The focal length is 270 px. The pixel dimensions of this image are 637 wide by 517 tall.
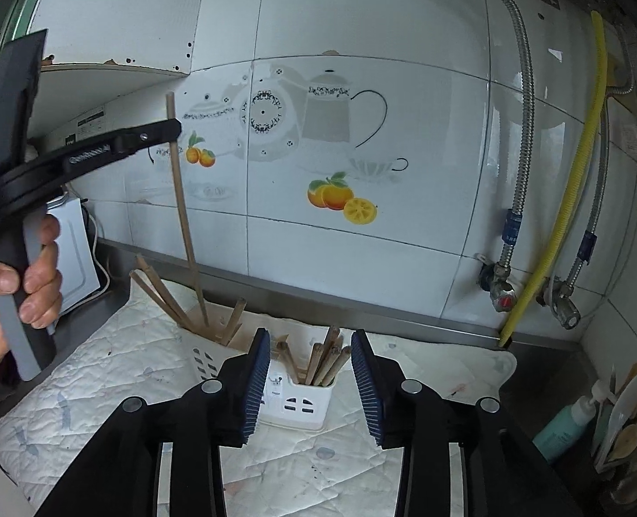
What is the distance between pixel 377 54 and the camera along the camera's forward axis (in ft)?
0.896

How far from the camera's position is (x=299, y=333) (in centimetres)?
31.6

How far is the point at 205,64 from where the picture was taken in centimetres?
32.9

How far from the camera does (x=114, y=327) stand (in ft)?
1.419

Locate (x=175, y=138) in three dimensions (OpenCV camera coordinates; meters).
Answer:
(-0.111, -0.096, 0.177)

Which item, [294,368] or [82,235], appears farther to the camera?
[82,235]

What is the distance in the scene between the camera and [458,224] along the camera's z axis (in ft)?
1.093

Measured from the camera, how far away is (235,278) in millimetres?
455

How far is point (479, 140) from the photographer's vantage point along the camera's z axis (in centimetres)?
28.1

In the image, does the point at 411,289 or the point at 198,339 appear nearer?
the point at 198,339

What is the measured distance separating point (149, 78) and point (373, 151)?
0.383 metres

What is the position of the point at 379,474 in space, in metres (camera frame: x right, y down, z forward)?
(0.081, 0.271, 0.256)

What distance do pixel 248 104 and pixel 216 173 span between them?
0.124 metres

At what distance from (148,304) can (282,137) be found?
45.2cm

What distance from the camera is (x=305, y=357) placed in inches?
12.25

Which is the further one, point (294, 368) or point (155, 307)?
point (155, 307)

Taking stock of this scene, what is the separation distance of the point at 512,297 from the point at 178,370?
502 mm
